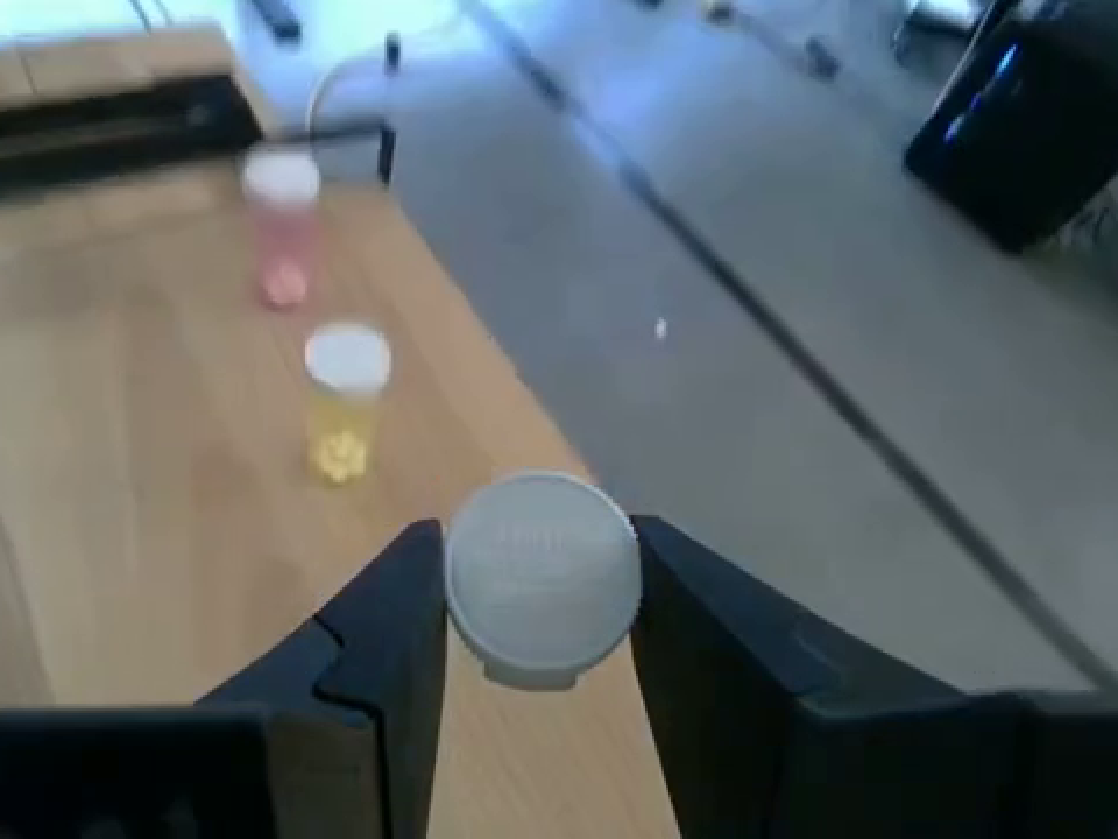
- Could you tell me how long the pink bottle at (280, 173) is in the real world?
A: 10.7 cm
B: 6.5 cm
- B
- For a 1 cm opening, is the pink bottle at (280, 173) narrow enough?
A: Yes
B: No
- B
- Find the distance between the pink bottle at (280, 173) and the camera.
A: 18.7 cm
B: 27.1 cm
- B
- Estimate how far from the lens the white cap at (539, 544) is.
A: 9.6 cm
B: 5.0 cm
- A
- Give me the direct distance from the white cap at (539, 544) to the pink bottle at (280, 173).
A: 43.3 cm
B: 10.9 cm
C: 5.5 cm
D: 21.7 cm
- D
